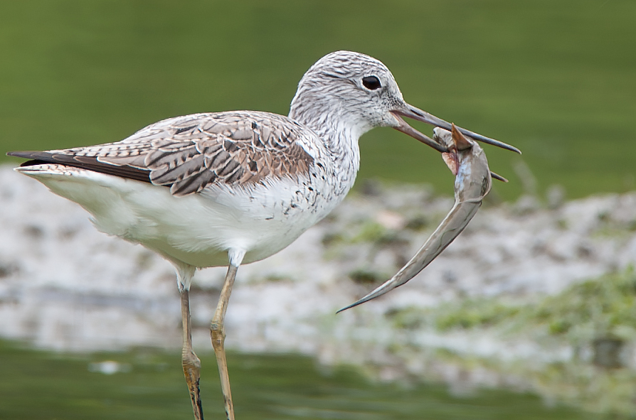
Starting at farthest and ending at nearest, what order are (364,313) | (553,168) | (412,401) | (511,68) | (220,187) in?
1. (511,68)
2. (553,168)
3. (364,313)
4. (412,401)
5. (220,187)

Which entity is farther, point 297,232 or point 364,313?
point 364,313

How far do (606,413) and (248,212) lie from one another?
549 centimetres

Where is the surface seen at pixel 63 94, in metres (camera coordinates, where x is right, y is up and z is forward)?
(-2.39, 1.09, 31.26)

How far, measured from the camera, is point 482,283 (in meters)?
21.4

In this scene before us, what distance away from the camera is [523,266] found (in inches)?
846

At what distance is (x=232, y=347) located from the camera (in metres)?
19.8

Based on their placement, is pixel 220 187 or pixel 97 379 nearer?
pixel 220 187

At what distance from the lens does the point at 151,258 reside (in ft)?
72.5

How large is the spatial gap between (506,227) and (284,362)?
153 inches

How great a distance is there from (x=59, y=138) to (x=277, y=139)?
49.8 feet

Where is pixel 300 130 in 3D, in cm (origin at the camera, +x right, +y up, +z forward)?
(-7, 31, 1306)

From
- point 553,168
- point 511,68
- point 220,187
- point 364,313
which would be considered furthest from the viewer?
point 511,68

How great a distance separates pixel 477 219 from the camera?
22748mm

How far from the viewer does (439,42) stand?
37612 millimetres

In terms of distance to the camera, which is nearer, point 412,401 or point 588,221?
point 412,401

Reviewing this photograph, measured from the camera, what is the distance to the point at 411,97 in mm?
30965

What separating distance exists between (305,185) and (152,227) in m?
0.76

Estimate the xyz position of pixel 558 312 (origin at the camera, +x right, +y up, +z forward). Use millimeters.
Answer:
(1473, -627, 20377)

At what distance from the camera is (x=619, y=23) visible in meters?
42.2

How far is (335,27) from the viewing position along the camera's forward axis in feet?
125

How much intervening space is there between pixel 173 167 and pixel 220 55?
76.6 feet

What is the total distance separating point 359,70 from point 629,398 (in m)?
5.12
